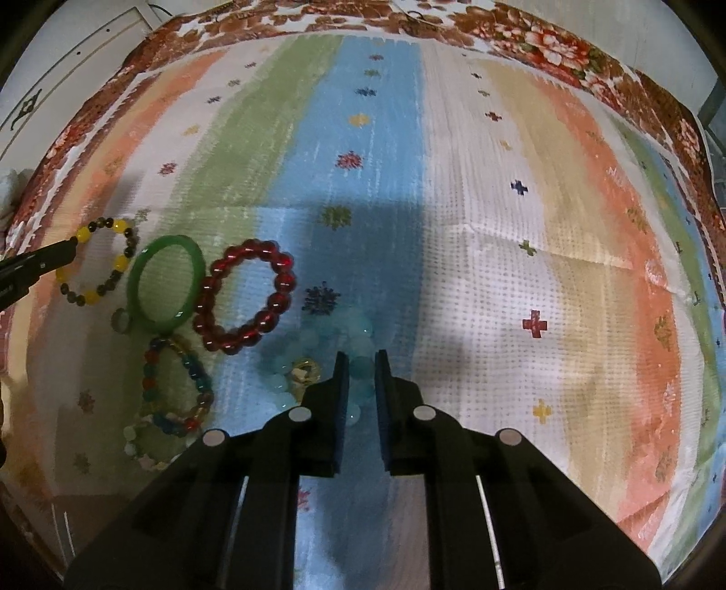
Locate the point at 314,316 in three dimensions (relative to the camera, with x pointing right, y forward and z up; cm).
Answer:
(-2.9, 16.2, -1.3)

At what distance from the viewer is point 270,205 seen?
190mm

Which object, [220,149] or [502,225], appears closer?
[502,225]

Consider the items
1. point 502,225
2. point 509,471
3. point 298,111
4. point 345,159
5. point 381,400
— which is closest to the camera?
point 509,471

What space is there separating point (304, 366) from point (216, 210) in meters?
0.138

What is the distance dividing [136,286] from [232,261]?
9.3 centimetres

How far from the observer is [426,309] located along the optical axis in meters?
0.163

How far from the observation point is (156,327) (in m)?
0.157

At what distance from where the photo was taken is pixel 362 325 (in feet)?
0.523

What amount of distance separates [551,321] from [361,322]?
0.131m

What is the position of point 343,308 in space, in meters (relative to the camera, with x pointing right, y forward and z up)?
(-0.011, 0.163, -0.009)

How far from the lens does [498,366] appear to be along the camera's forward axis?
150 millimetres

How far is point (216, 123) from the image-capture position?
23.3 cm

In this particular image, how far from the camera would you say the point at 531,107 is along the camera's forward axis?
0.255 m

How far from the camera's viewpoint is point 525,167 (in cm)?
20.9

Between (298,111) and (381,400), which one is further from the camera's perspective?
(298,111)

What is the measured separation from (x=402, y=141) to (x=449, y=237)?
101mm
